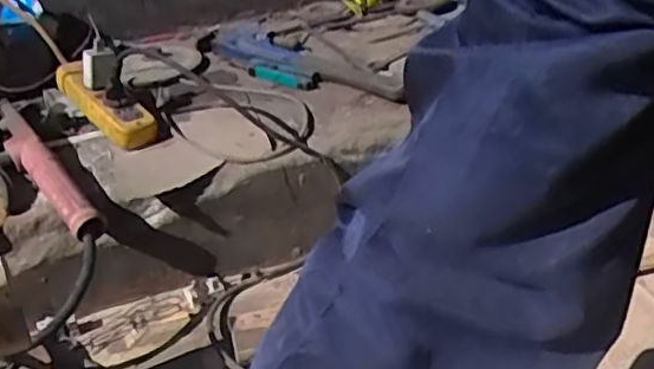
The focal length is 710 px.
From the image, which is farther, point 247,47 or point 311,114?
point 247,47

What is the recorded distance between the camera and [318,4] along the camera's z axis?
1.35 metres

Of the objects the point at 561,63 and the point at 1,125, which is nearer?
the point at 561,63

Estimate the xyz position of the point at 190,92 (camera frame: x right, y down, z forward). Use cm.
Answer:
(-20.0, -13.5, 103.9)

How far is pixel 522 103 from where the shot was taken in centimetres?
27.2

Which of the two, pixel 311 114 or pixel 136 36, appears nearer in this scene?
pixel 311 114

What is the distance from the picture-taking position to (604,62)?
0.843 ft

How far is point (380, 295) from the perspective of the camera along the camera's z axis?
1.063 feet

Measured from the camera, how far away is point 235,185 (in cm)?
87.5

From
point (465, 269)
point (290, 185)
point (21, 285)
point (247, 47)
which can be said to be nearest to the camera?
point (465, 269)

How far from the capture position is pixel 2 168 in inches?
35.09

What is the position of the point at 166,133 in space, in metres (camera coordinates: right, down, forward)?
(-0.213, -0.068, 0.937)

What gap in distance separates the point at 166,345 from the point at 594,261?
2.044 feet

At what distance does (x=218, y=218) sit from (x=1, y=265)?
31.7cm

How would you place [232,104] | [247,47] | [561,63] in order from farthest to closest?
[247,47] → [232,104] → [561,63]

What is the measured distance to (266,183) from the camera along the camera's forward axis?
0.89 m

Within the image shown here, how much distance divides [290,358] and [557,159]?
0.15 m

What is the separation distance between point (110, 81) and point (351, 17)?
1.686 feet

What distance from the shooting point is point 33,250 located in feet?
2.73

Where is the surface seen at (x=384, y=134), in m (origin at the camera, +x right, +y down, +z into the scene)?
(0.077, -0.067, 0.952)

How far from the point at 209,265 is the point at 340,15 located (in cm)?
58.4

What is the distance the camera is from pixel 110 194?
875 millimetres

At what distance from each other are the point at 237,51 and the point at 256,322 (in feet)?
1.68
